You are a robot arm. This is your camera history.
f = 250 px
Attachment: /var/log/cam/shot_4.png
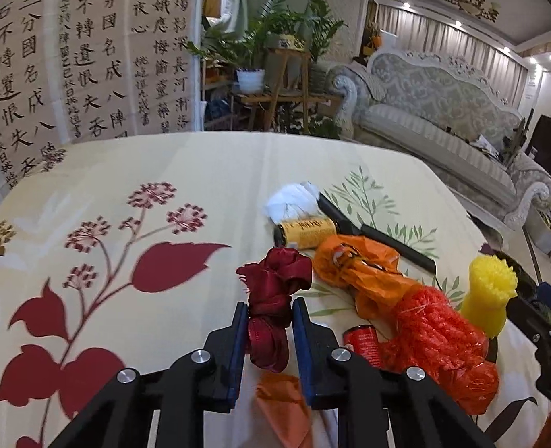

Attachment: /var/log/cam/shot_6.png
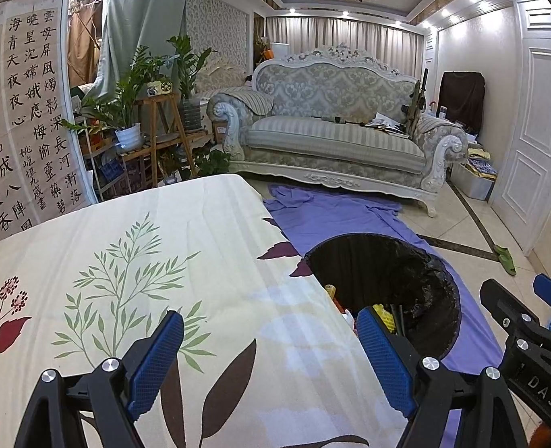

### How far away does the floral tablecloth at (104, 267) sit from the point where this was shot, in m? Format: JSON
{"estimate_m": 0.258}

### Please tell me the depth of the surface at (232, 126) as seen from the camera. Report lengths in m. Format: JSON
{"estimate_m": 1.670}

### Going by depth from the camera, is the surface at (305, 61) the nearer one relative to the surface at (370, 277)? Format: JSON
{"estimate": false}

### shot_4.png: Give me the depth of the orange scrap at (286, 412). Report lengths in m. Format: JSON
{"estimate_m": 0.103}

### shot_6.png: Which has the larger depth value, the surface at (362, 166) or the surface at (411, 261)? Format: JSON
{"estimate": "surface at (362, 166)"}

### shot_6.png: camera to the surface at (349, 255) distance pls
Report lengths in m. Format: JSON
{"estimate_m": 0.431}

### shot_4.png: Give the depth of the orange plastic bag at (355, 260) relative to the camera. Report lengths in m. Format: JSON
{"estimate_m": 0.158}

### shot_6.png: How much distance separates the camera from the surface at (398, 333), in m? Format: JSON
{"estimate_m": 0.370}

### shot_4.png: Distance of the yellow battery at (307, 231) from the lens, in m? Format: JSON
{"estimate_m": 0.200}

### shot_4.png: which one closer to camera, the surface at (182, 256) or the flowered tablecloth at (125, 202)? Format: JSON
{"estimate": "surface at (182, 256)"}

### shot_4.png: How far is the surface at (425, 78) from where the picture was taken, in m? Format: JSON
{"estimate_m": 1.587}

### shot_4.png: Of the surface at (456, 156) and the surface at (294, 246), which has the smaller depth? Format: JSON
{"estimate": "surface at (294, 246)"}

